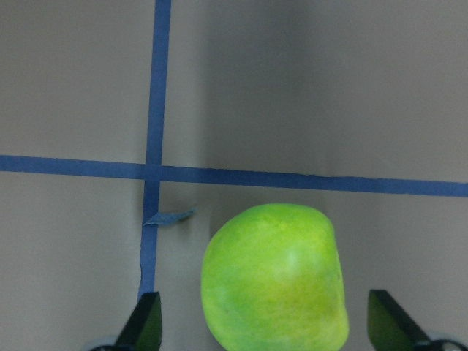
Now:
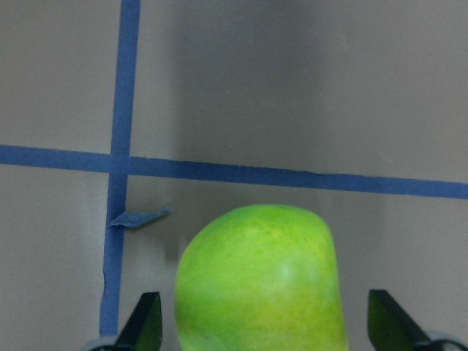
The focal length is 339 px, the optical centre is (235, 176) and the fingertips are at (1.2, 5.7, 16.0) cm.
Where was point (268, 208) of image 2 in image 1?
[277, 206]
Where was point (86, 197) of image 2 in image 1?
[126, 200]
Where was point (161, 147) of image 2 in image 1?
[188, 157]
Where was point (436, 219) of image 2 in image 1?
[434, 216]
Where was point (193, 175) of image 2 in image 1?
[215, 180]
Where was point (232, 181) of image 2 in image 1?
[249, 185]
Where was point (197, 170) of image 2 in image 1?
[219, 175]
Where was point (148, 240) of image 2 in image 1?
[178, 236]
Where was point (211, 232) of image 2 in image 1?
[230, 227]
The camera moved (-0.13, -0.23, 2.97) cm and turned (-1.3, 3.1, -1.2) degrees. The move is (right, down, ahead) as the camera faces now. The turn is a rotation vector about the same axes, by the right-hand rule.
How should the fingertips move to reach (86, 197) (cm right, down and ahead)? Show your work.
In image 1: (126, 200)
Lens distortion: small
Without the rotation = (126, 200) rotated by (1.3, -3.1, 1.2) degrees = (105, 190)
Disparity in x = 105 - 86 = 19 px
Pixels from centre = 105 - 235 = -130 px
Depth = (focal length * move right - pixels from centre * move ahead) / disparity = (339 * (-0.13) - (-130) * 2.97) / 19 = (-44.07 - (-386.1)) / 19 = 342.03 / 19 = 18.0 cm
Right of the camera = (x - centre x) * depth / focal length = (86 - 235) * 18.0 / 339 = -7.9 cm
Down from the camera = (y - centre y) * depth / focal length = (197 - 176) * 18.0 / 339 = 1.1 cm
From the fingertips = (right, down, depth) - fingertips = (-7.9, 1.1, 18.0) - (1.2, 5.7, 16.0) = (-9.1, -4.6, 2.0) cm
Between the fingers? no
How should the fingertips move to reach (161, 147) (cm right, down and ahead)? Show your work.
In image 1: (188, 157)
Lens distortion: small
Without the rotation = (188, 157) rotated by (1.3, -3.1, 1.2) degrees = (170, 148)
Disparity in x = 170 - 161 = 9 px, too small to triangulate
Depth: about 18.5 cm
Right of the camera = (x - centre x) * depth / focal length = (161 - 235) * 18.5 / 339 = -4.0 cm
Down from the camera = (y - centre y) * depth / focal length = (147 - 176) * 18.5 / 339 = -1.6 cm
From the fingertips = (right, down, depth) - fingertips = (-4.0, -1.6, 18.5) - (1.2, 5.7, 16.0) = (-5.2, -7.3, 2.5) cm
Between the fingers? no
